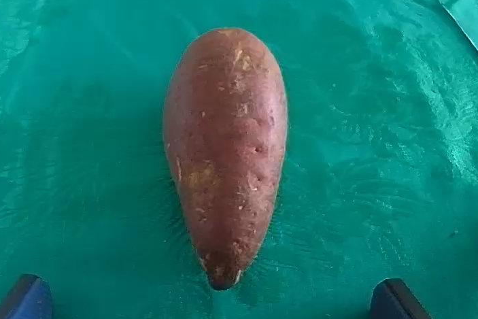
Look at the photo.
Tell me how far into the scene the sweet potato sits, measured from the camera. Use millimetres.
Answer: 109 mm
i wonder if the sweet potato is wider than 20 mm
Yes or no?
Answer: Yes
